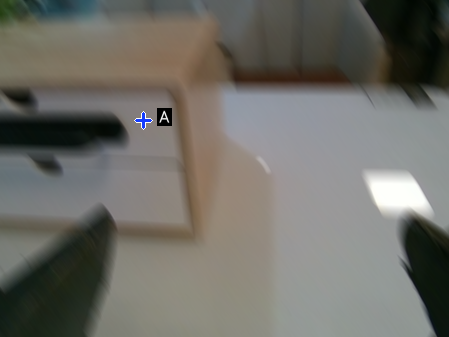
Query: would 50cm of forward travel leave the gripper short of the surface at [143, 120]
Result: nope
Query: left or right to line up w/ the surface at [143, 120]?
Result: Left, that's it.
